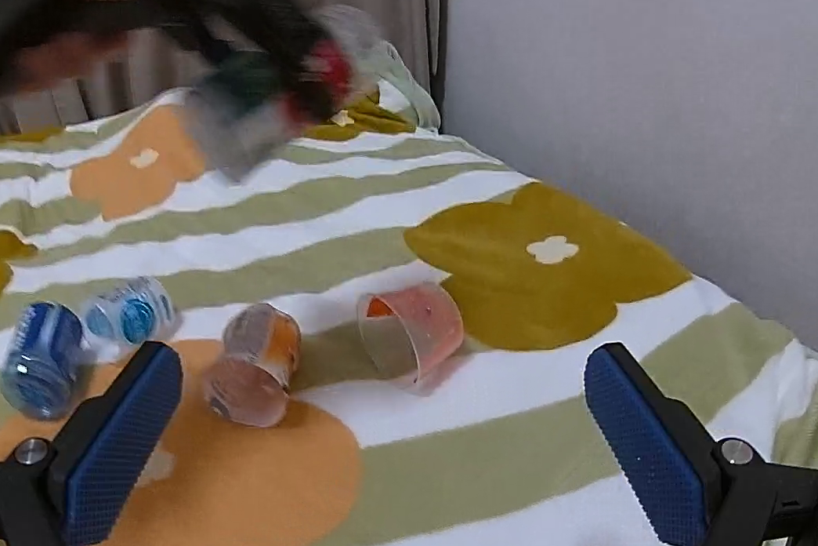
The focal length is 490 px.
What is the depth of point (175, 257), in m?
0.53
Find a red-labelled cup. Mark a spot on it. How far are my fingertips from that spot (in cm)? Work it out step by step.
Where the fingertips would meet: pixel (385, 342), depth ≈ 12.9 cm
Red-labelled cup: pixel (411, 328), depth ≈ 31.8 cm
Ahead = object depth - fingertip depth = 31.8 - 12.9 = 18.9 cm
Right of the fingertips ≈ 1.9 cm
Down from the fingertips ≈ 4.3 cm
Straight-line distance = √(ahead² + right² + down²) = √(18.9² + 1.9² + 4.3²) = 19.5 cm
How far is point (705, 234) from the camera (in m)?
0.58
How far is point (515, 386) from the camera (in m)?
0.33
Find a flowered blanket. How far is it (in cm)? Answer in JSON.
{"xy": [459, 537], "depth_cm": 22.4}
